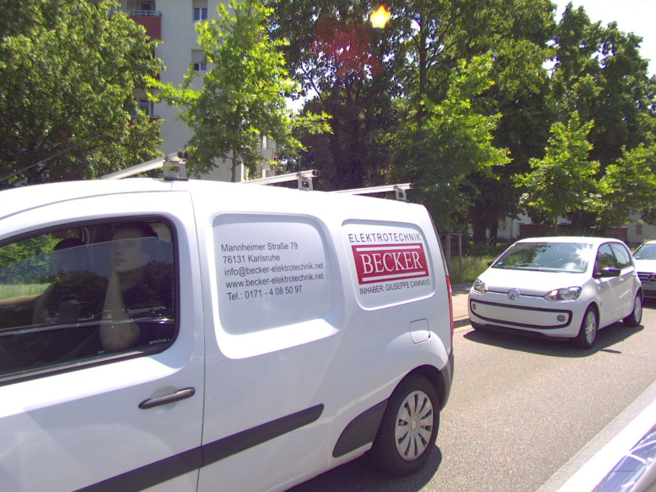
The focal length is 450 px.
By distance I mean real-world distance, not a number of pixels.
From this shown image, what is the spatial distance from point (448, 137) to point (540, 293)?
26.3ft

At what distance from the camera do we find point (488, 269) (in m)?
7.42

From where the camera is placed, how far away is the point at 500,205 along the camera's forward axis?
2646 cm

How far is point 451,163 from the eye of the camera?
1352cm

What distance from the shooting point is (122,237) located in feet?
6.49

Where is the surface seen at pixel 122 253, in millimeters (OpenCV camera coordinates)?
(-933, 33, 1945)

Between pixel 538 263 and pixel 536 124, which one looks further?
pixel 536 124

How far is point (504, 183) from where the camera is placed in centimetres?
2627

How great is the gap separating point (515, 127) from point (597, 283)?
20.5m

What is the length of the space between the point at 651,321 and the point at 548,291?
341cm

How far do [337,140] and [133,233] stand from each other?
14.9m

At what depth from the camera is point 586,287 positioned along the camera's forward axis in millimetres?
6376

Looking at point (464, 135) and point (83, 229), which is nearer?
point (83, 229)

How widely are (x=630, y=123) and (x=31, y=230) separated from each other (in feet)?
126

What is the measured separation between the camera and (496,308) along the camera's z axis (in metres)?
6.70

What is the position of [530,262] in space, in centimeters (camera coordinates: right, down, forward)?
(358, 28, 846)

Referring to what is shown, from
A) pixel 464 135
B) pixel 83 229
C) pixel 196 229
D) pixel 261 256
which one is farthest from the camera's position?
pixel 464 135

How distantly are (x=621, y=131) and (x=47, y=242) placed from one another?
129ft

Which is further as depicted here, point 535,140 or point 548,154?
point 535,140

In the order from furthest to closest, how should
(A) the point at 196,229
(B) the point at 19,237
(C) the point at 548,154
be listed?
(C) the point at 548,154, (A) the point at 196,229, (B) the point at 19,237

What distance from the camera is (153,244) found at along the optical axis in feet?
6.41

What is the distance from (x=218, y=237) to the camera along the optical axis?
6.67ft

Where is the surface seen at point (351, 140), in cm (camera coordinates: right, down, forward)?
(82, -372, 1637)
